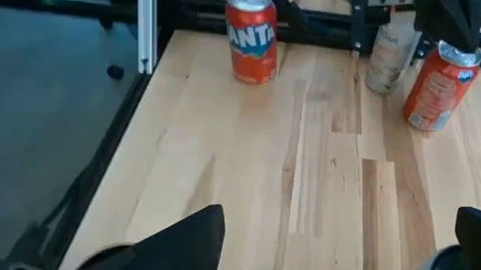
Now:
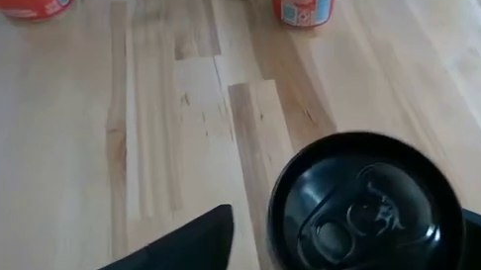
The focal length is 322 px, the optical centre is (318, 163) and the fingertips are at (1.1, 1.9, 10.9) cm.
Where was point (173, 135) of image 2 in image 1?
[323, 184]
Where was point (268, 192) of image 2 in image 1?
[377, 240]
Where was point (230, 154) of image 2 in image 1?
[356, 208]
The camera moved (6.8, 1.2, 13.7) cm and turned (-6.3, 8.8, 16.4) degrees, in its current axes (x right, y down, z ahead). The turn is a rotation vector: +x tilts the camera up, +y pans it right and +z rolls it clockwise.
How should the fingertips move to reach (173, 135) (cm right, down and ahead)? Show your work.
Same point in image 1: (323, 184)
Lens distortion: small
With the camera's turn undone = (323, 184) rotated by (6.3, -8.8, -16.4) degrees = (275, 154)
Disparity in x = 275 − 173 = 102 px
Pixels from centre = 275 − 318 = -43 px
Depth = (focal length × move right − pixels from centre × move ahead) ÷ disparity = (322 × 6.8 − (-43) × 13.7) ÷ 102 = (2189.6 − (-589.1)) ÷ 102 = 2778.7 ÷ 102 = 27.2 cm
Right of the camera = (x − centre x) × depth ÷ focal length = (173 − 318) × 27.2 ÷ 322 = -12.2 cm
Down from the camera = (y − centre y) × depth ÷ focal length = (135 − 163) × 27.2 ÷ 322 = -2.4 cm
From the fingertips = (right, down, depth) − fingertips = (-12.2, -2.4, 27.2) − (1.1, 1.9, 10.9) = (-13.3, -4.3, 16.3) cm
Between the fingers? no
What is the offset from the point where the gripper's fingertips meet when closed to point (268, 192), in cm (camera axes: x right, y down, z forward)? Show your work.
Same point in image 1: (377, 240)
Lens distortion: small
With the camera's turn undone = (377, 240) rotated by (6.3, -8.8, -16.4) degrees = (341, 191)
Disparity in x = 341 − 268 = 73 px
Pixels from centre = 341 − 318 = 23 px
Depth = (focal length × move right − pixels from centre × move ahead) ÷ disparity = (322 × 6.8 − 23 × 13.7) ÷ 73 = (2189.6 − 315.1) ÷ 73 = 1874.5 ÷ 73 = 25.7 cm
Right of the camera = (x − centre x) × depth ÷ focal length = (268 − 318) × 25.7 ÷ 322 = -4.0 cm
Down from the camera = (y − centre y) × depth ÷ focal length = (192 − 163) × 25.7 ÷ 322 = 2.3 cm
From the fingertips = (right, down, depth) − fingertips = (-4.0, 2.3, 25.7) − (1.1, 1.9, 10.9) = (-5.1, 0.4, 14.8) cm
Between the fingers? no
